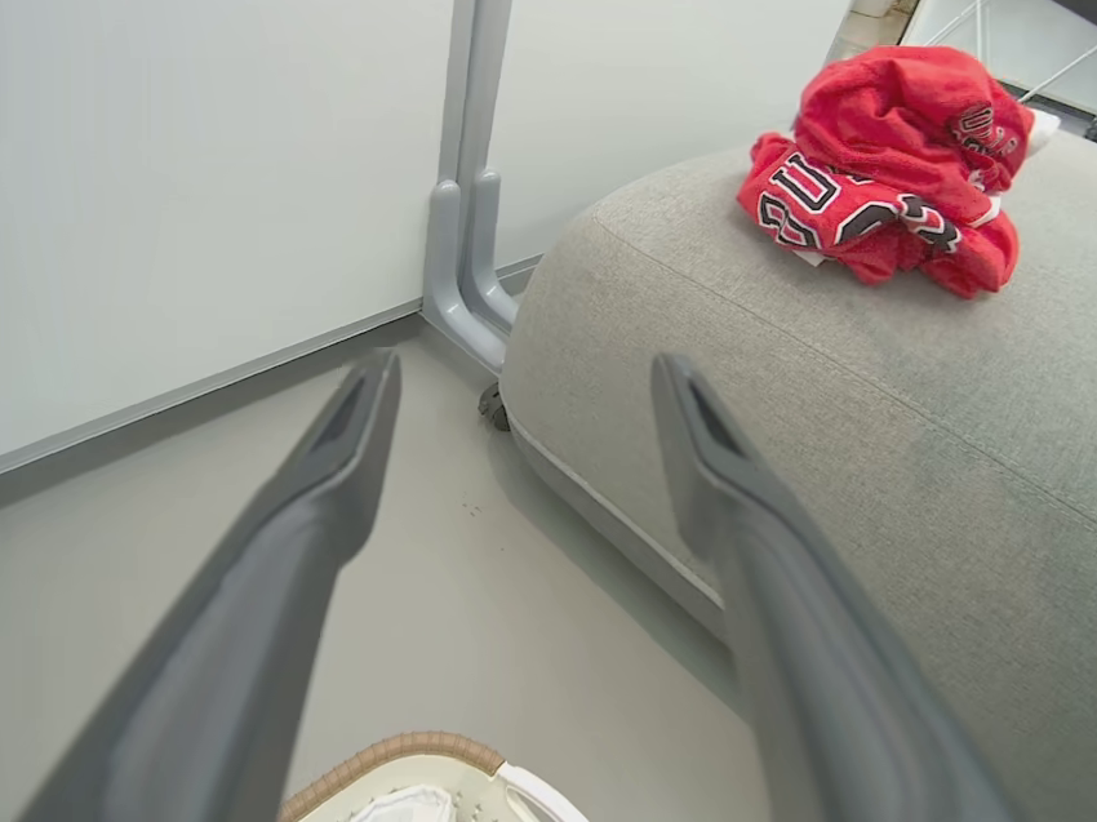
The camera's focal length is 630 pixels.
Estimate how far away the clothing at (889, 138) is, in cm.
41.8
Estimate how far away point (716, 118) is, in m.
1.10
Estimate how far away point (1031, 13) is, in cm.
276.3
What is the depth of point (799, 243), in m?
0.45
